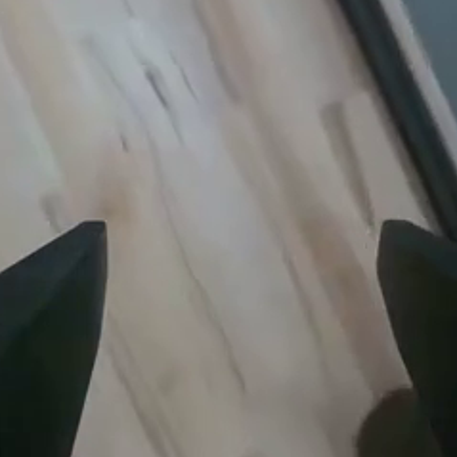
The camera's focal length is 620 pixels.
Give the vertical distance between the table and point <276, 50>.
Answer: 0.0 centimetres
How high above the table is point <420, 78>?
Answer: 1.5 centimetres
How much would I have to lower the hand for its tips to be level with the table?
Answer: 30.9 centimetres
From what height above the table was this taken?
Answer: 41.6 centimetres
